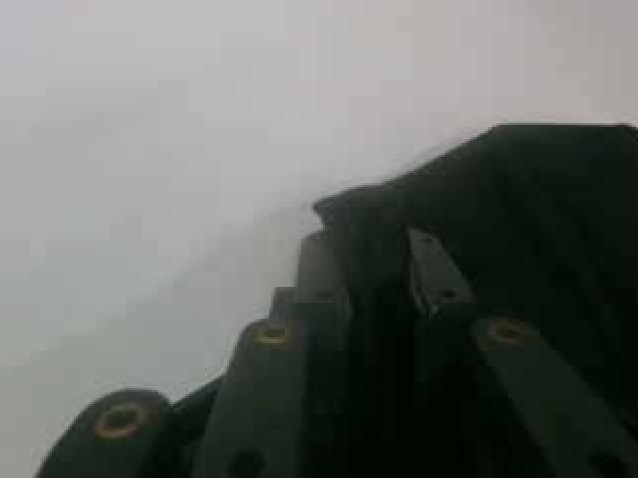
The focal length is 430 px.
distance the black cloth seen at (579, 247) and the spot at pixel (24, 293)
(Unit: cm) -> about 16 centimetres
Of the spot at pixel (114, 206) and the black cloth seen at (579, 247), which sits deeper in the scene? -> the black cloth seen at (579, 247)
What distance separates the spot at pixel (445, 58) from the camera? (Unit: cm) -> about 19 centimetres
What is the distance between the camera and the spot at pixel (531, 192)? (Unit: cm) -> about 16 centimetres
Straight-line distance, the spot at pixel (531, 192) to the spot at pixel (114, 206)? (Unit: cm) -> about 14 centimetres
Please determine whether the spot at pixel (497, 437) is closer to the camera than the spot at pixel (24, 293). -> yep
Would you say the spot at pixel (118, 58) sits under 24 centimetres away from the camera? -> yep
